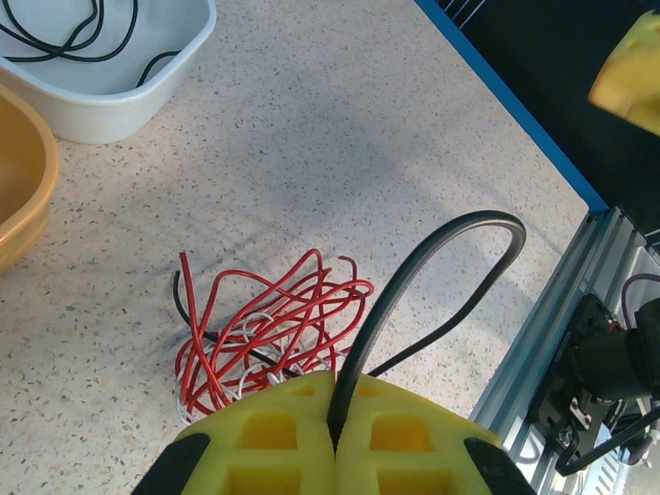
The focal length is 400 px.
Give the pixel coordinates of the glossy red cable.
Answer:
(272, 324)

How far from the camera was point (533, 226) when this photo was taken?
0.49m

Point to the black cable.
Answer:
(432, 248)

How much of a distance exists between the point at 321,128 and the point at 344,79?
3.32 inches

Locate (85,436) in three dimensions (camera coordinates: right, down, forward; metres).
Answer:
(-0.136, 0.105, 0.220)

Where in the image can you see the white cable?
(243, 374)

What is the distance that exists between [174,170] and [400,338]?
22.7 cm

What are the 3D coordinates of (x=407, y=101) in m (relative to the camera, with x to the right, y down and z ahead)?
(0.092, -0.172, 0.475)

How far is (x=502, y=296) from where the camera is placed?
414mm

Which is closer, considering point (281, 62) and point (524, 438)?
point (524, 438)

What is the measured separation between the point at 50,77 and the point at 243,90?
0.15 m

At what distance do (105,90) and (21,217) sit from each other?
0.513ft

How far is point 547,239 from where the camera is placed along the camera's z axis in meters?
0.49

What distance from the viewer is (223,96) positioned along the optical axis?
356 millimetres

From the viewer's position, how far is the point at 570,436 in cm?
36.2

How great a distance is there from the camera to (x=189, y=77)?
0.35m

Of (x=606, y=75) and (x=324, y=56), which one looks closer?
(x=606, y=75)

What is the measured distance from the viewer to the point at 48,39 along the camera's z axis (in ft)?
0.98

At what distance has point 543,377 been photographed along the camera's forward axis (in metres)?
0.39
